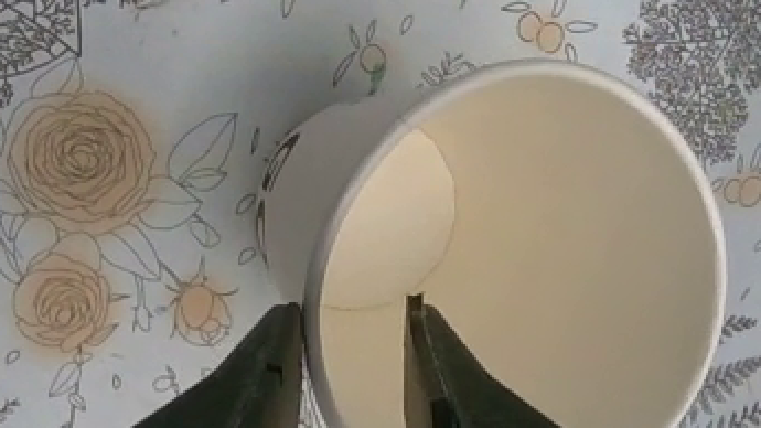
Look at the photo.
the cup camera range (mm): 217
side offset the cup (mm): right: 43
